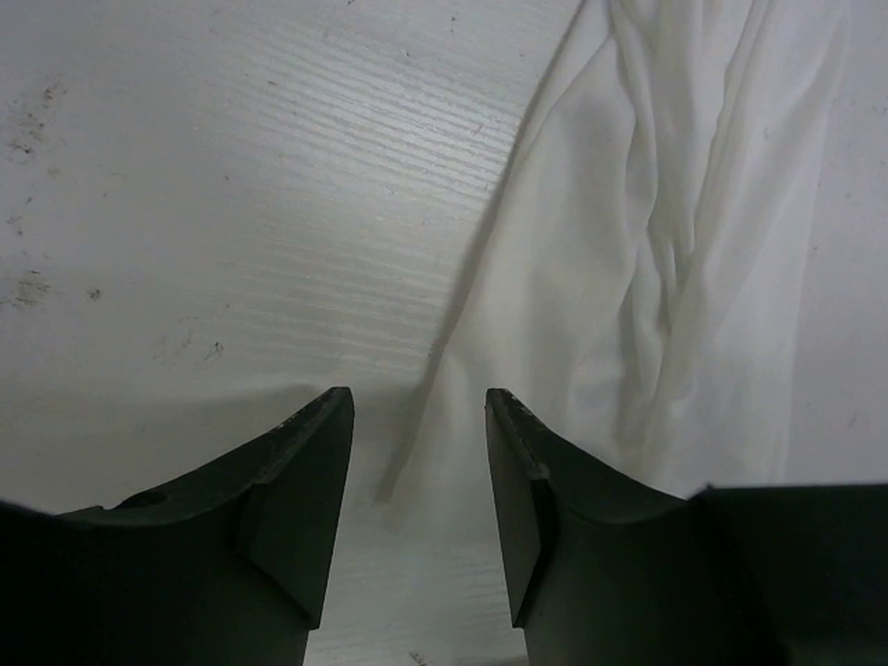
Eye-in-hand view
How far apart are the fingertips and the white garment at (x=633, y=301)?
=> approx. 0.101 metres
